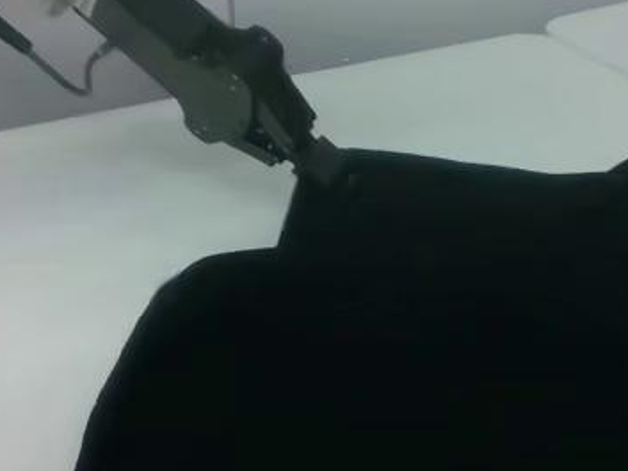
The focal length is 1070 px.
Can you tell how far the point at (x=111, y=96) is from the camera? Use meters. About 0.805 meters.
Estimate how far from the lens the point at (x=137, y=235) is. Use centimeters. Looks like 57.6 centimeters.
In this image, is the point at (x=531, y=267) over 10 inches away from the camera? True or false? True
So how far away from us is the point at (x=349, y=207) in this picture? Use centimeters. About 54.9 centimeters.
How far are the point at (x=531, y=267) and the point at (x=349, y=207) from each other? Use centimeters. 10.8 centimeters or so.
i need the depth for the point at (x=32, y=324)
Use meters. Somewhere near 0.506 meters.
